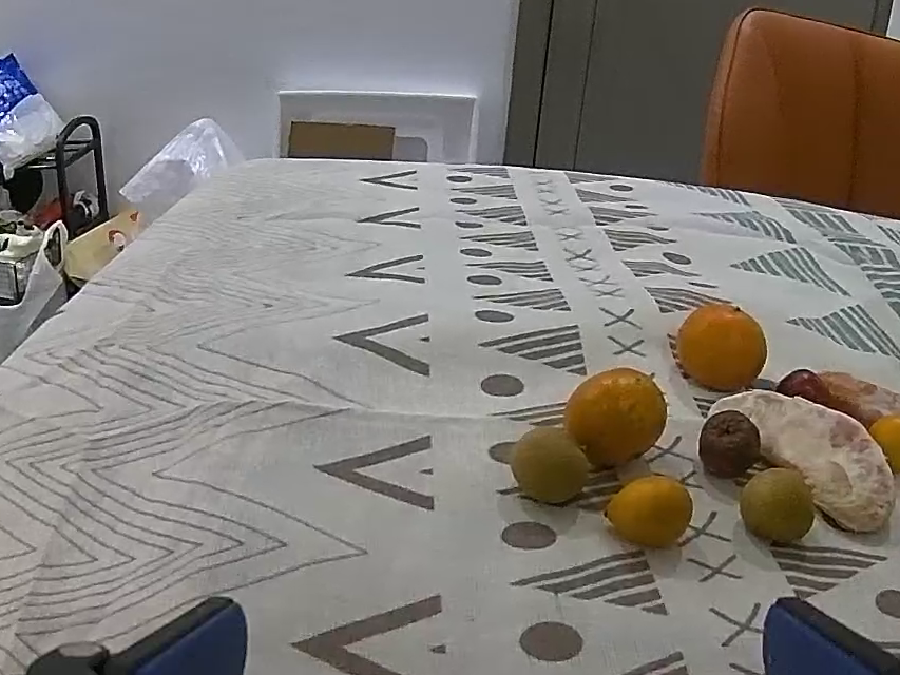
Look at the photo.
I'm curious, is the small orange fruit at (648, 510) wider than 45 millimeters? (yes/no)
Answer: no
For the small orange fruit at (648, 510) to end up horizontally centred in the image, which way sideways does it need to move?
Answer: left
